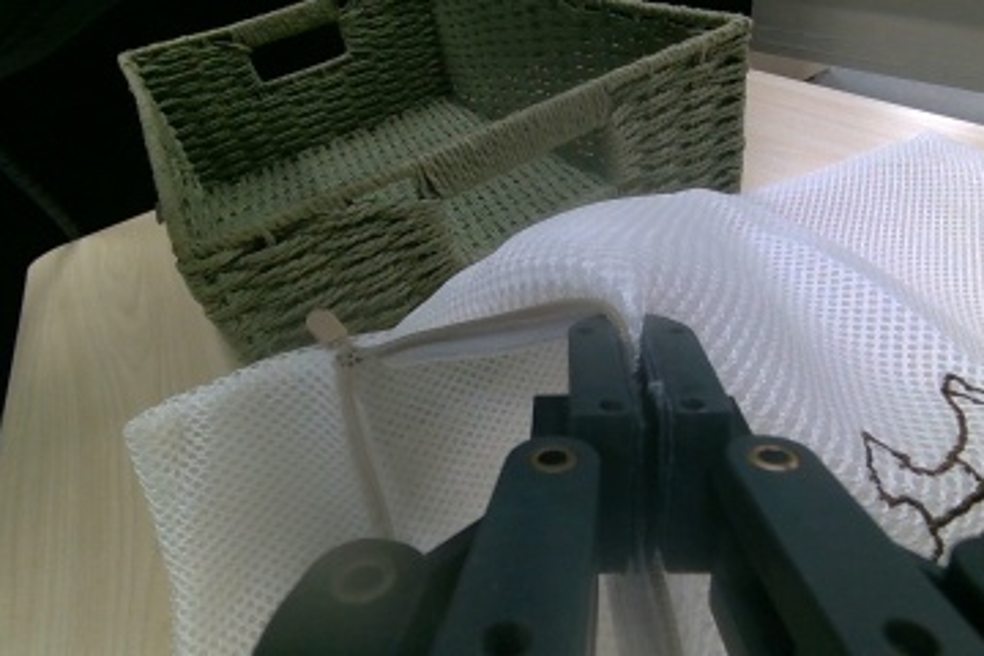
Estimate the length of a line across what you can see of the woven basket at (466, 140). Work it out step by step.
Physical span: about 26.0 cm
Edge pixels: (159, 212), (744, 63)
Apparent span = sqrt((744 - 159)^2 + (212 - 63)^2) = 604 px
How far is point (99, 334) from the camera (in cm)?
38.2
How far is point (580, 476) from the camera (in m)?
0.068
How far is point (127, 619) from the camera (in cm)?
22.8
